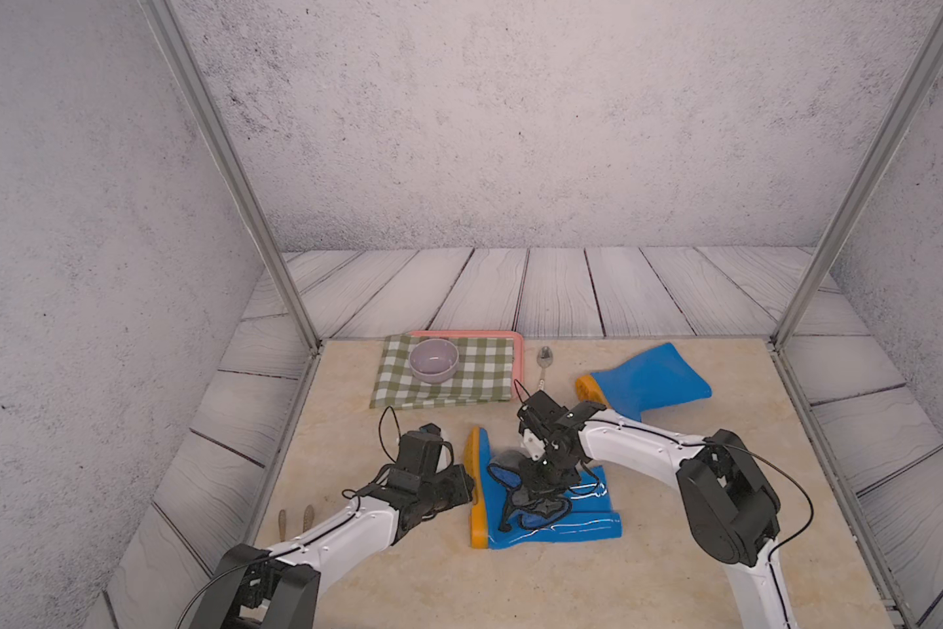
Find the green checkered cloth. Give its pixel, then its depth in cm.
(484, 373), 116.0 cm
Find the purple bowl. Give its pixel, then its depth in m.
(434, 360), 1.139 m
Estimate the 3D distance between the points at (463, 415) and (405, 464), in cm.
38.1
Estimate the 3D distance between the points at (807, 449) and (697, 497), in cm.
65.1
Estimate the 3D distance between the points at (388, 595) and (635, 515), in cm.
46.6
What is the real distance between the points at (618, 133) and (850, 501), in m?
0.858
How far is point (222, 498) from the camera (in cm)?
89.8
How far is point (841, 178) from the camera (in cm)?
95.6
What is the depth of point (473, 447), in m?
0.941
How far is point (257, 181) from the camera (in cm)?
95.5
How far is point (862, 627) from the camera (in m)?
0.824
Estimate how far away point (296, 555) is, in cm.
48.5
